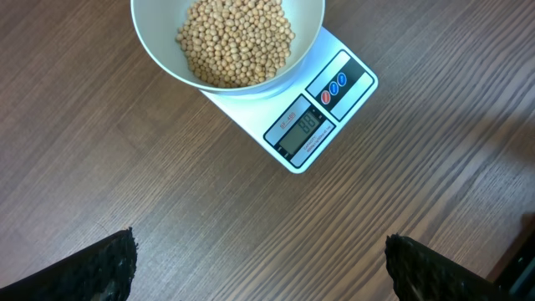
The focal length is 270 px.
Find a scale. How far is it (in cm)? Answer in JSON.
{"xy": [294, 118], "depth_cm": 30.6}
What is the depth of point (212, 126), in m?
0.324
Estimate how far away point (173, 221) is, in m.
0.312
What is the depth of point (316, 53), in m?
0.311
